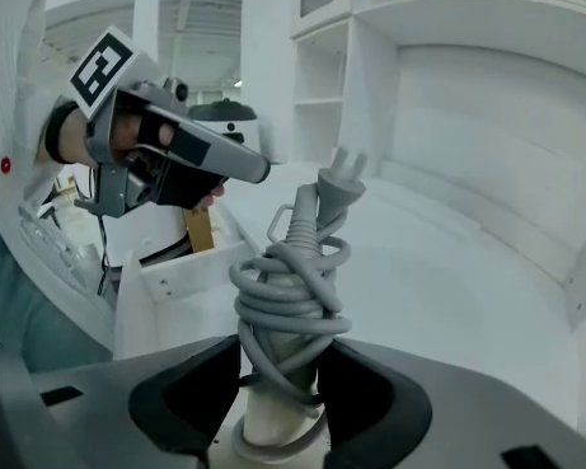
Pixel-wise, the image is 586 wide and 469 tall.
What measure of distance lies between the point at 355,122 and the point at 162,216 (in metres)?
0.93

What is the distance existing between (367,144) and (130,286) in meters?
0.71

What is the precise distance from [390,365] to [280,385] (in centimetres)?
5.1

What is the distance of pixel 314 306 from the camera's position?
88 millimetres

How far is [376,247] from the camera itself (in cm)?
31.2

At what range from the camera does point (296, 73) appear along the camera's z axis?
0.59 m

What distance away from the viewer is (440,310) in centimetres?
20.0

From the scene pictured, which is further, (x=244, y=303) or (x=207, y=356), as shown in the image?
(x=244, y=303)

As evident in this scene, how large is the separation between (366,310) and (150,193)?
25.5cm

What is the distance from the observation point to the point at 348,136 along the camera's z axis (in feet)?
1.75

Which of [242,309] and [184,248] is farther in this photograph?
[184,248]

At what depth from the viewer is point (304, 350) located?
0.08 m

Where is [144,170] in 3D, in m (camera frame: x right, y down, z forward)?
(-0.133, -0.060, 0.143)

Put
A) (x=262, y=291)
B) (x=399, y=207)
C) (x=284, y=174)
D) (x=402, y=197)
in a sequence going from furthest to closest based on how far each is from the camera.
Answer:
(x=284, y=174), (x=402, y=197), (x=399, y=207), (x=262, y=291)

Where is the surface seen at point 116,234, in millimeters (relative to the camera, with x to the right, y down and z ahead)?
(-863, -12, 731)

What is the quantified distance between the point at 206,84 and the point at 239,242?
5.29m

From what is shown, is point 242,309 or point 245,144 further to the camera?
point 245,144

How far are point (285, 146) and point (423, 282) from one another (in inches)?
47.91

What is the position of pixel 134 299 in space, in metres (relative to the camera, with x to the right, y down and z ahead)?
(-0.230, 0.092, 0.218)

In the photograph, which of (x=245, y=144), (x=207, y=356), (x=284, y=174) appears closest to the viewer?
(x=207, y=356)

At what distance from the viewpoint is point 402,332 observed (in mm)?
176

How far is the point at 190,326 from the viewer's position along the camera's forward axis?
28.2cm

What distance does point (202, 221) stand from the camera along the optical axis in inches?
35.68
